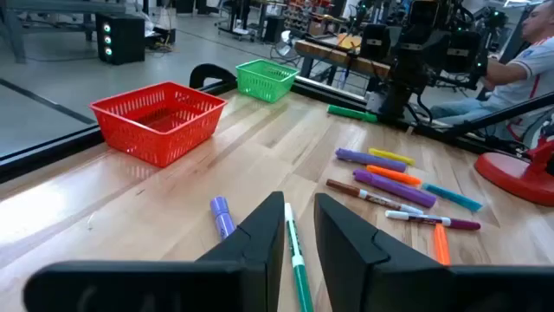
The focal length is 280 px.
If you spun the picture half a turn, which of the purple marker at (x=377, y=181) or the green marker at (x=300, y=276) would sit lower in the frame? the purple marker
If the green marker at (x=300, y=276) were moved to exactly where the purple marker at (x=377, y=181) is, would it look smaller in the photo? yes
